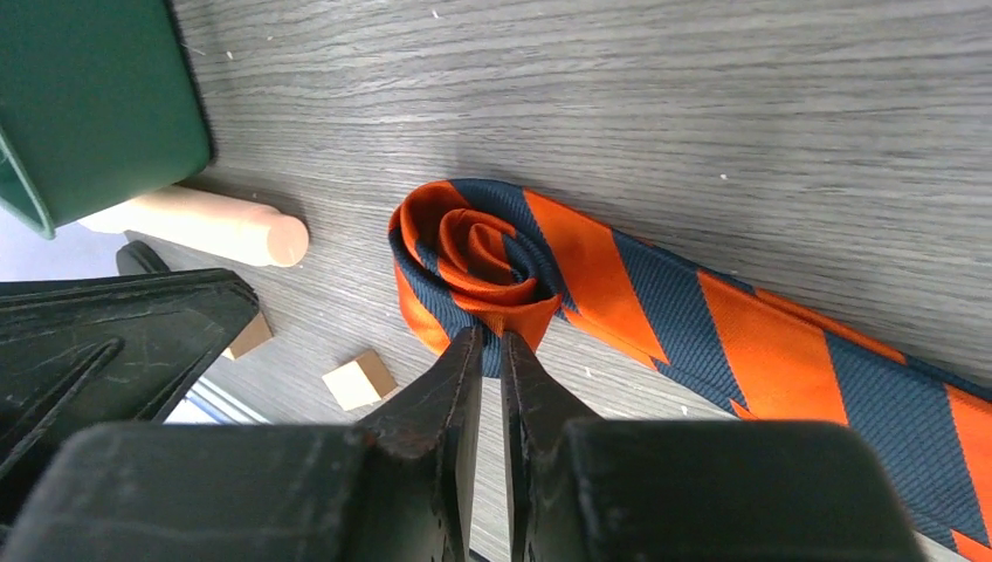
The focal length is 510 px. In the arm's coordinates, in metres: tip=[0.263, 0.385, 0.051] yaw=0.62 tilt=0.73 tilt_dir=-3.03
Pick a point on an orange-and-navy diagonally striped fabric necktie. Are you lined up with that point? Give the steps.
Orange-and-navy diagonally striped fabric necktie: at (508, 262)
Spot straight below the gripper: (555, 288)
Gap right in the image ~ -0.008 m
Gap up in the image ~ 0.015 m
Image right, in the arm's axes = (cos(yaw), sin(yaw)) = (cos(0.62), sin(0.62)) = (0.814, 0.581)
Image up, in the arm's axes = (-sin(yaw), cos(yaw)) = (-0.581, 0.814)
Move = gap right * image right + gap up * image up = -0.008 * (0.814, 0.581) + 0.015 * (-0.581, 0.814) = (-0.015, 0.008) m
Target = tip + move = (0.263, 0.385) + (-0.015, 0.008) = (0.248, 0.393) m
Distance to move = sqrt((-0.015)**2 + 0.008**2) = 0.017 m
Lined up (within 0.02 m)? 0.017 < 0.02, so yes
